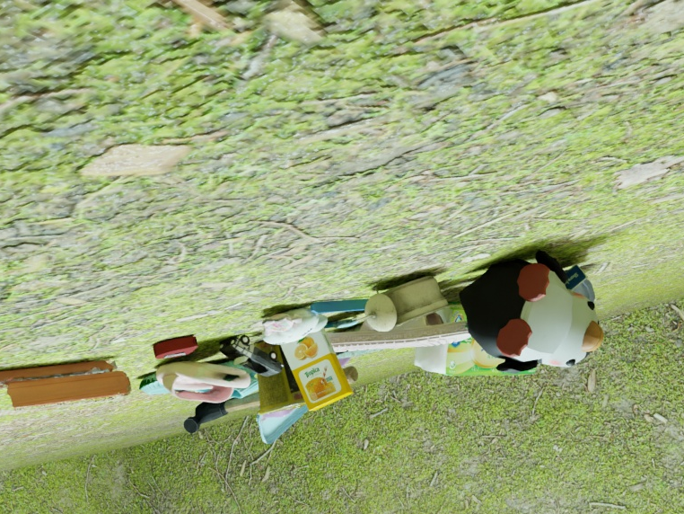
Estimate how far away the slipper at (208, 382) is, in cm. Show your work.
Opposite edges: (155, 373), (250, 384)
Real size across the line of sight ≈ 13.9 cm
Size in the image = √((250 - 155)² + (384 - 373)²) = 96 px
Focal length ≈ 820 px
Distance from the camera = focal length × real size / size in the image = 820 × 13.9 / 96 = 118.7 cm
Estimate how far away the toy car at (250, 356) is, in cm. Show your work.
Opposite edges: (224, 340), (281, 370)
Real size across the line of sight ≈ 9.1 cm
Size in the image = √((281 - 224)² + (370 - 340)²) = 64 px
Distance from the camera = focal length × real size / size in the image = 820 × 9.1 / 64 = 116.6 cm
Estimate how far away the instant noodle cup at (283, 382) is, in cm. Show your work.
Opposite edges: (263, 342), (266, 412)
Real size across the line of sight ≈ 10.8 cm
Size in the image = √((266 - 263)² + (412 - 342)²) = 70 px
Distance from the camera = focal length × real size / size in the image = 820 × 10.8 / 70 = 126.5 cm
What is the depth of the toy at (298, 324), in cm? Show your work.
Opposite edges: (262, 336), (327, 318)
Real size across the line of sight ≈ 8.3 cm
Size in the image = √((327 - 262)² + (336 - 318)²) = 67 px
Distance from the camera = focal length × real size / size in the image = 820 × 8.3 / 67 = 101.6 cm
